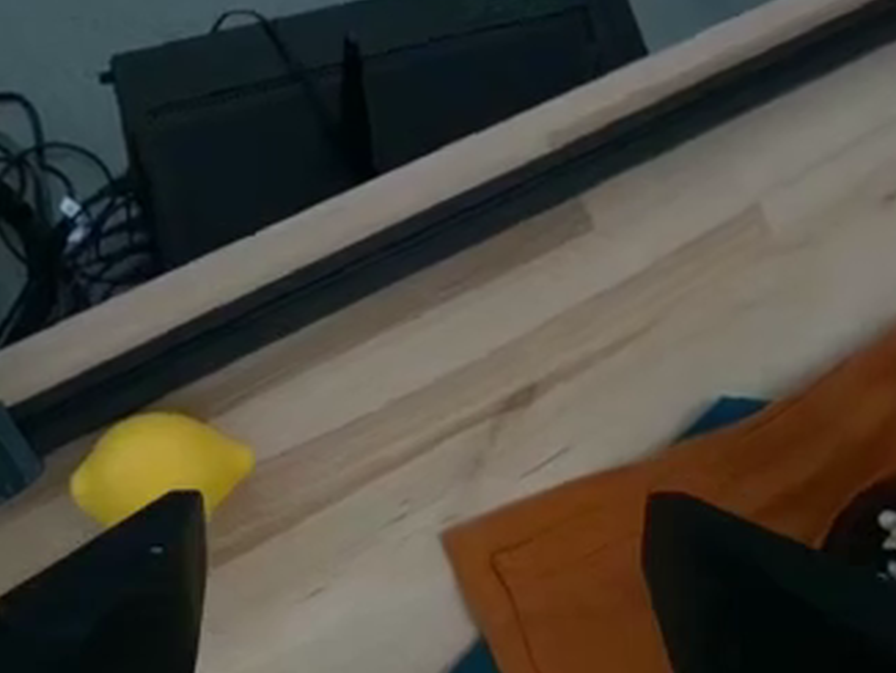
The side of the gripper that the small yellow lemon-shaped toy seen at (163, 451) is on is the left.
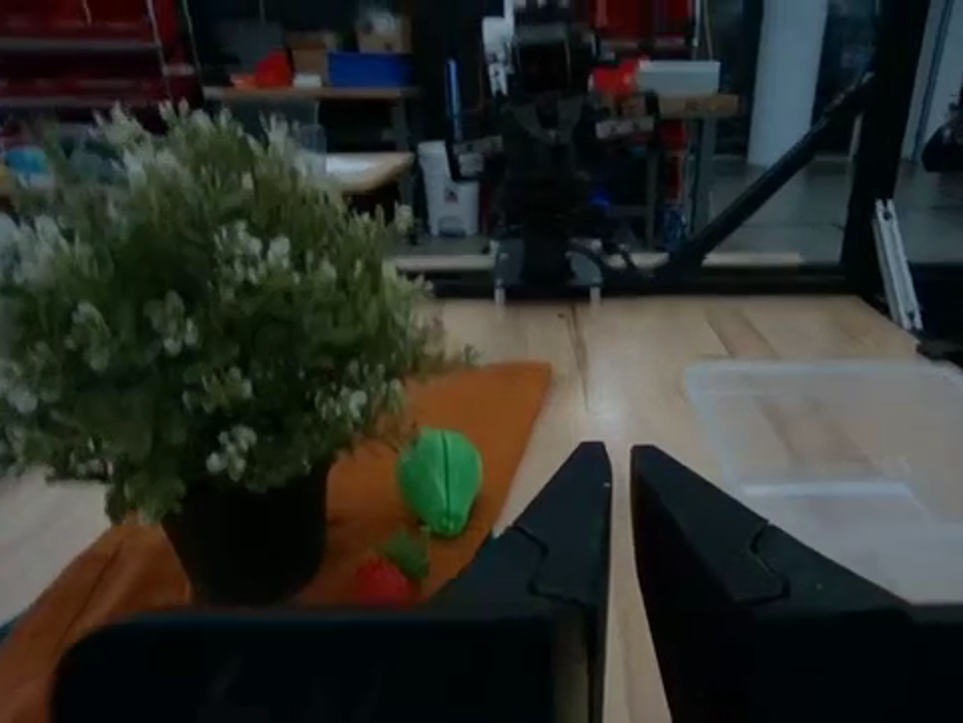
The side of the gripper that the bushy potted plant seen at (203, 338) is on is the left.
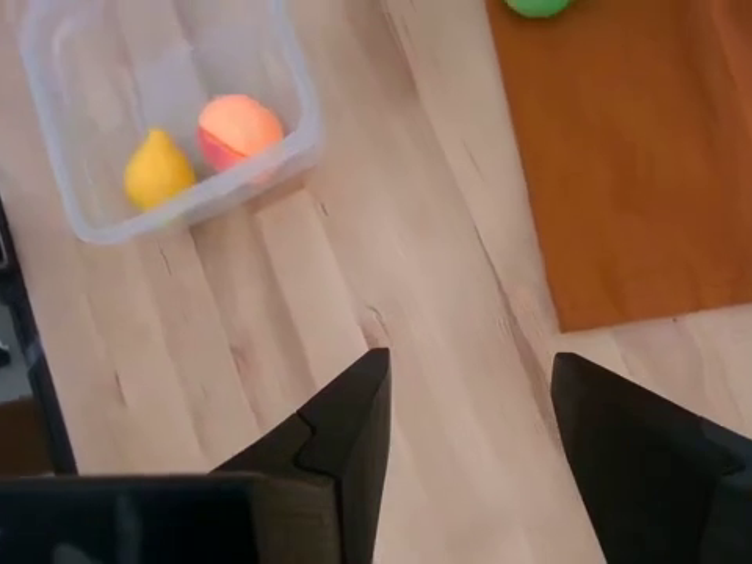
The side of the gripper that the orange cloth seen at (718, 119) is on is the right.
